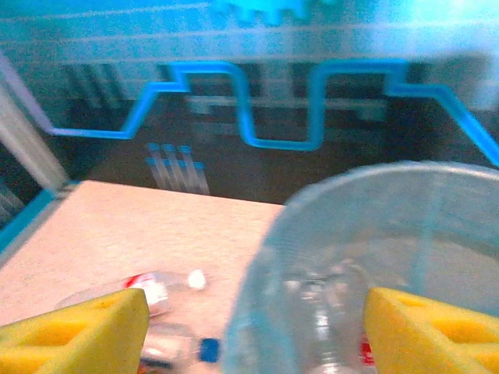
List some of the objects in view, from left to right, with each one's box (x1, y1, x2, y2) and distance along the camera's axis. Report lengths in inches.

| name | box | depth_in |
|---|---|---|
| clear plastic bottle | [56, 270, 206, 316] | 18.1 |
| clear plastic bottle | [139, 323, 220, 374] | 16.0 |
| mesh basket | [224, 162, 499, 373] | 11.4 |

